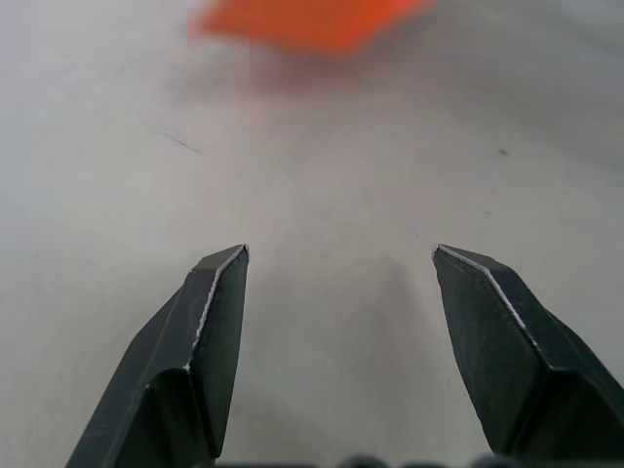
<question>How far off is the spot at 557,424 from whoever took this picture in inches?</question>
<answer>Approximately 2.3 inches.</answer>
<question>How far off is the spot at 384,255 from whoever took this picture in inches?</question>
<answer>Approximately 4.8 inches.</answer>
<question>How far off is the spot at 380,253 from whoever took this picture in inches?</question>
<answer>Approximately 4.8 inches.</answer>
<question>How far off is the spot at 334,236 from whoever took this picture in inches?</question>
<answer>Approximately 4.9 inches.</answer>
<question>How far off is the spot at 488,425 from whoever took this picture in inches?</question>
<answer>Approximately 2.7 inches.</answer>
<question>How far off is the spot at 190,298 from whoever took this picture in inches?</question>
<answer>Approximately 2.6 inches.</answer>
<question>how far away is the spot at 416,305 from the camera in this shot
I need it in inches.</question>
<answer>Approximately 4.5 inches.</answer>
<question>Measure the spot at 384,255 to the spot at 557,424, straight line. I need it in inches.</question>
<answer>Approximately 2.7 inches.</answer>
